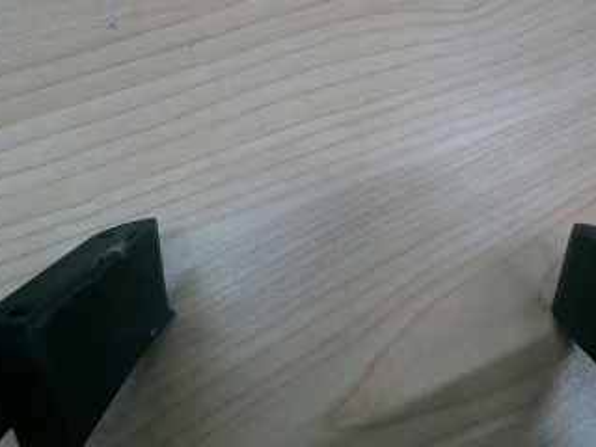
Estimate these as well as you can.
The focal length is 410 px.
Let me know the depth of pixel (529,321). Depth: 3.8 inches.
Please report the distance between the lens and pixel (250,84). Maybe 5.1 inches.
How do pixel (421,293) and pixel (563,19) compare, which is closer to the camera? pixel (421,293)
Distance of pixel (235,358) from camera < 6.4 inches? Yes.
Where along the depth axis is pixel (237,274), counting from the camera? About 4.1 inches from the camera.
